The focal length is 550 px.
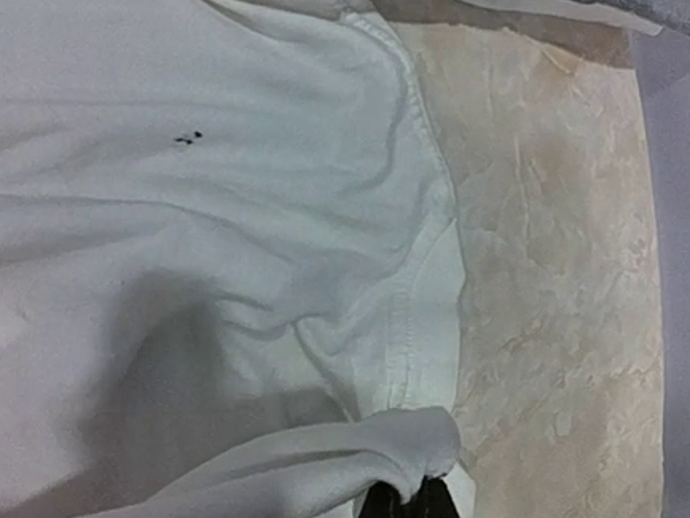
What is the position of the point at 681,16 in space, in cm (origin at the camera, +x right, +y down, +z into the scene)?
(18.9, -13.7, 24.5)

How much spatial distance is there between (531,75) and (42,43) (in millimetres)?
239

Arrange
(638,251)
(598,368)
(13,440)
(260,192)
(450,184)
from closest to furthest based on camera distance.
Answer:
(13,440) → (260,192) → (450,184) → (598,368) → (638,251)

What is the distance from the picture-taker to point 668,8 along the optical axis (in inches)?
9.38

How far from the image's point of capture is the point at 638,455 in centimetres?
31.9

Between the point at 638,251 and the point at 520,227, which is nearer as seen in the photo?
the point at 520,227

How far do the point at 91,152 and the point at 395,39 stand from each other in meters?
0.13

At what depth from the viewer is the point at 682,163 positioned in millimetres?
365

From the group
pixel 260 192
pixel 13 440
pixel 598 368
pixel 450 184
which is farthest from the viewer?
pixel 598 368

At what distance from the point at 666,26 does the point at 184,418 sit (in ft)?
1.03

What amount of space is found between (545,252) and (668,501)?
0.995 ft

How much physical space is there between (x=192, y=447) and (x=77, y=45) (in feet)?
0.47

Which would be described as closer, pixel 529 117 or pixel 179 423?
pixel 179 423

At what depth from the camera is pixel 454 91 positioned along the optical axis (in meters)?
0.25

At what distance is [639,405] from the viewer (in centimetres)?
31.8

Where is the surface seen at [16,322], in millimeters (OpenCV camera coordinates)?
(-108, 22, 156)

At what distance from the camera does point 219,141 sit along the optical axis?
0.19 metres

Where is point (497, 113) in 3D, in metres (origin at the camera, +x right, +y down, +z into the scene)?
(0.077, -0.073, 0.260)

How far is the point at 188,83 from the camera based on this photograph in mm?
186

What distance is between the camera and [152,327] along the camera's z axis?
0.564 ft

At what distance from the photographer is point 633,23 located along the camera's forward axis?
0.28 metres

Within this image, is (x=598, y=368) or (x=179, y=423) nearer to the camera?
(x=179, y=423)

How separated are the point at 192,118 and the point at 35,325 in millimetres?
90
